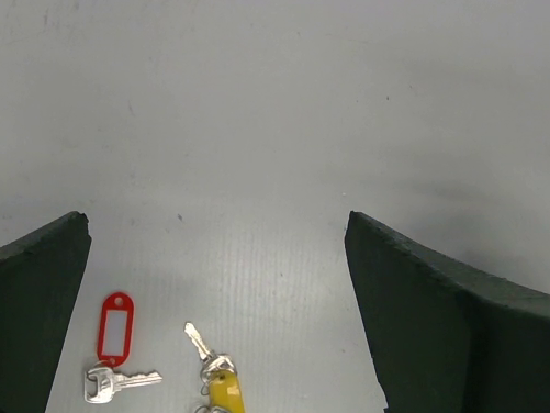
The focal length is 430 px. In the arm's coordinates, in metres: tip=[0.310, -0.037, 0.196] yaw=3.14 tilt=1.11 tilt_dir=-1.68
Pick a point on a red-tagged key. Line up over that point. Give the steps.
Red-tagged key: at (119, 305)
Spot straight below the gripper: (169, 242)
Error right in the image: about -0.034 m
Error up in the image: about -0.045 m
Image right, in the arm's axes = (cos(yaw), sin(yaw)) = (cos(3.14), sin(3.14)) = (-1.000, 0.002)
Image up, in the arm's axes = (-sin(yaw), cos(yaw)) = (-0.002, -1.000)
Move = error right * image right + error up * image up = -0.034 * (-1.000, 0.002) + (-0.045) * (-0.002, -1.000) = (0.034, 0.045) m
New position = tip + move = (0.310, -0.037) + (0.034, 0.045) = (0.344, 0.008) m
Length of the move = sqrt(0.034^2 + 0.045^2) = 0.056 m
Lined up before moving (within 0.02 m)? 0.056 >= 0.02, so no
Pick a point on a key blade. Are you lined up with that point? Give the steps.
Key blade: at (203, 352)
Spot straight below the gripper: (169, 242)
Error right in the image: about 0.027 m
Error up in the image: about -0.078 m
Image right, in the arm's axes = (cos(yaw), sin(yaw)) = (cos(3.14), sin(3.14)) = (-1.000, 0.002)
Image up, in the arm's axes = (-sin(yaw), cos(yaw)) = (-0.002, -1.000)
Move = error right * image right + error up * image up = 0.027 * (-1.000, 0.002) + (-0.078) * (-0.002, -1.000) = (-0.027, 0.078) m
New position = tip + move = (0.310, -0.037) + (-0.027, 0.078) = (0.283, 0.041) m
Length of the move = sqrt((-0.027)^2 + 0.078^2) = 0.083 m
Lined up (within 0.02 m)? 0.083 >= 0.02, so no
